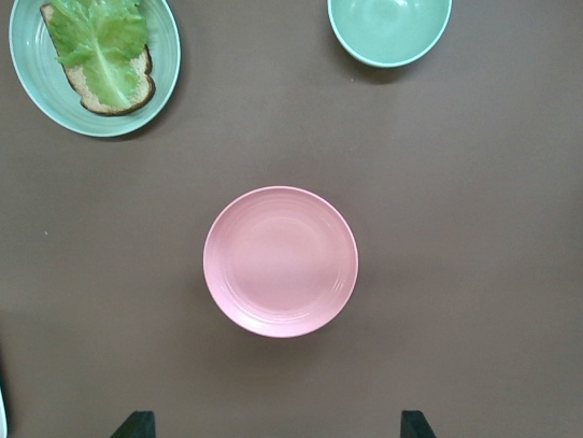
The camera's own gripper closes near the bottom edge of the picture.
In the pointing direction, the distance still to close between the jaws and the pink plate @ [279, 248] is 0.391 m.
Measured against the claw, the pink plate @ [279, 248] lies left.
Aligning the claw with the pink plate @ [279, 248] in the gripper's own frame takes 0.025 m left and 0.048 m up.
